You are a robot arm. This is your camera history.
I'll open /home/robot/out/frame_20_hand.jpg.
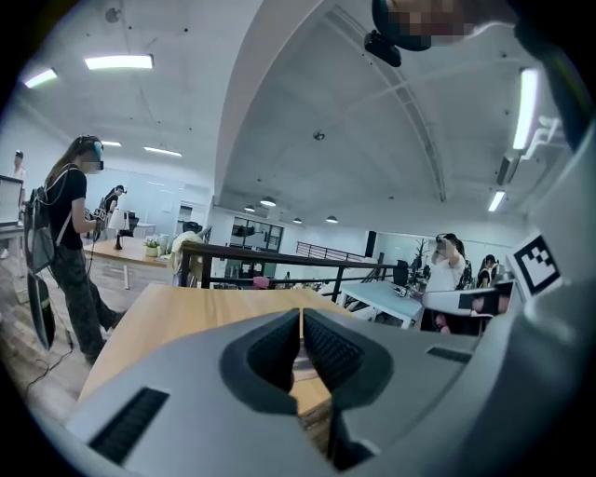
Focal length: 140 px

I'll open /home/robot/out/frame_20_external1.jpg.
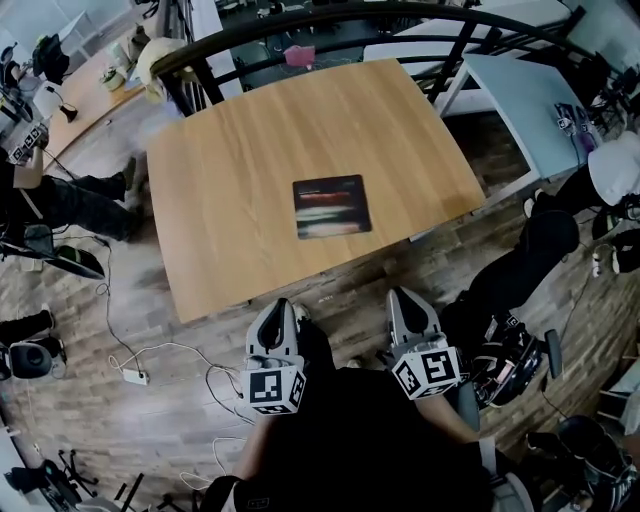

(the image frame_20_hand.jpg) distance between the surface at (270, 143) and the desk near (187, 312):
3.86 m
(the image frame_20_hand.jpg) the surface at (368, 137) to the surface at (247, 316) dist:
3.47 m
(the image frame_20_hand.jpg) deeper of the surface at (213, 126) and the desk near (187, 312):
the surface at (213, 126)
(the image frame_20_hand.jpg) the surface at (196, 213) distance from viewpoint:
4.49 m
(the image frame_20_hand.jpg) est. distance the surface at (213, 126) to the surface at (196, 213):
3.07 m
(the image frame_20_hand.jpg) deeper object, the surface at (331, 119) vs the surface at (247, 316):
the surface at (331, 119)
